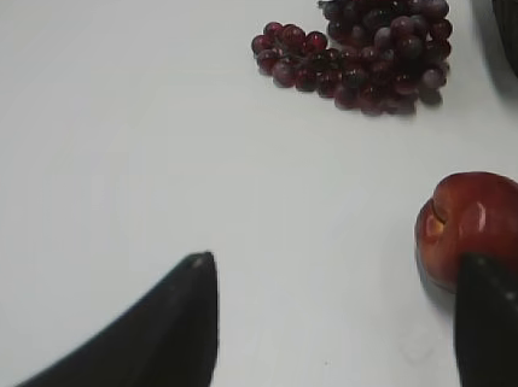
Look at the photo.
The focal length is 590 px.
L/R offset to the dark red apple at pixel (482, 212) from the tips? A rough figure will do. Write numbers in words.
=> Right eight centimetres.
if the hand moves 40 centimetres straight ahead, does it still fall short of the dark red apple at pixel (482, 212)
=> No.
